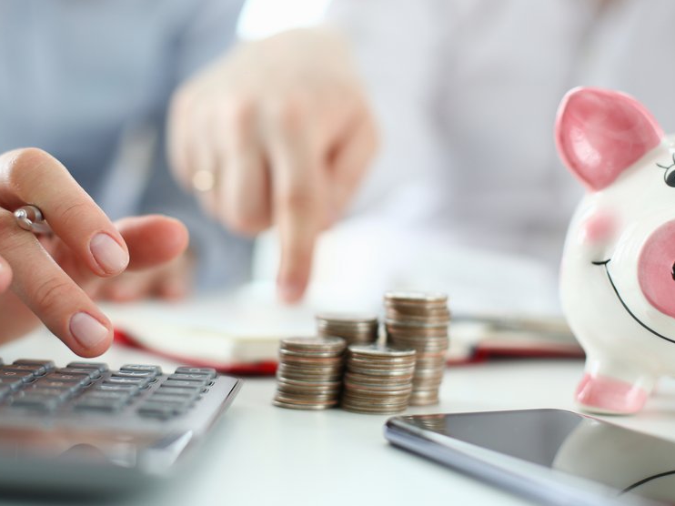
[request] Would the stack of coin @ <421, 338> make it through a 0.98 cm-wide passage?
[reply] No
[request] Distance of the open notebook from the lens?
[reply] 54.7 cm
[request] Say the depth of the stack of coin @ <421, 338>.
[reply] 43.0 cm
